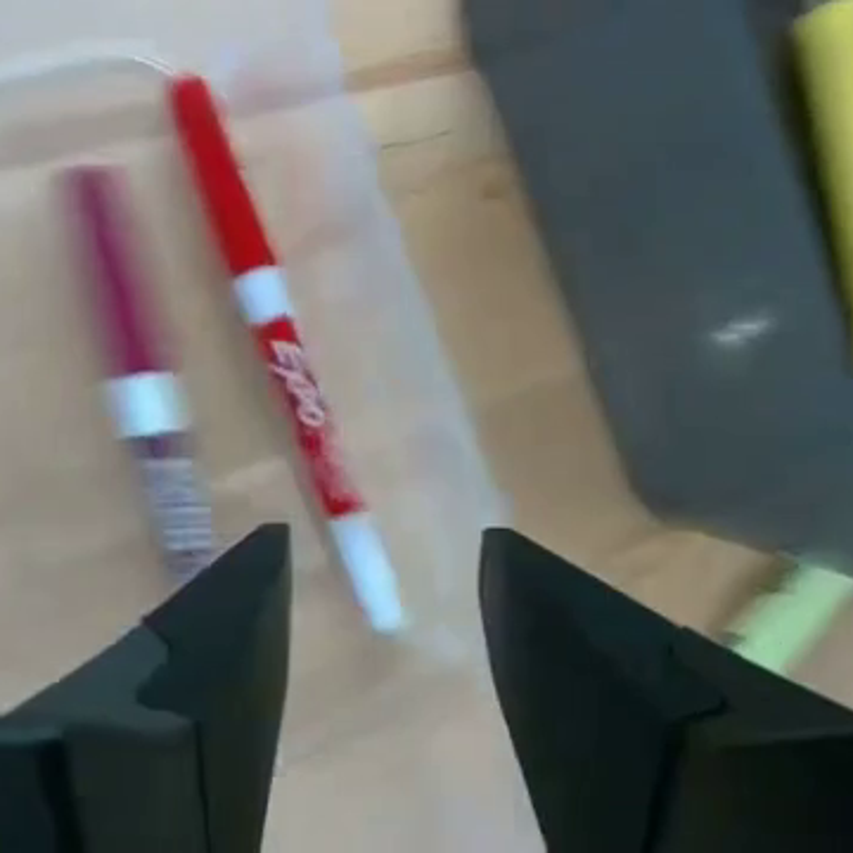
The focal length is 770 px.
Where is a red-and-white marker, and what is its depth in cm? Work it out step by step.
Pixel: (207, 145)
Endpoints: (182, 76), (388, 632)
Apparent size = sqrt((388 - 182)^2 + (632 - 76)^2) = 593 px
Actual size: about 14.0 cm
Distance from the camera = focal length * actual size / apparent size = 770 * 14.0 / 593 = 18.2 cm
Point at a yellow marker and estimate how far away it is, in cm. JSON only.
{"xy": [837, 67], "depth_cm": 22.3}
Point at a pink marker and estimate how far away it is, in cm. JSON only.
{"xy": [148, 406], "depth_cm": 17.6}
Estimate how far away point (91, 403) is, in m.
0.175
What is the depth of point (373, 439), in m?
0.196
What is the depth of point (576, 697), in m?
0.077
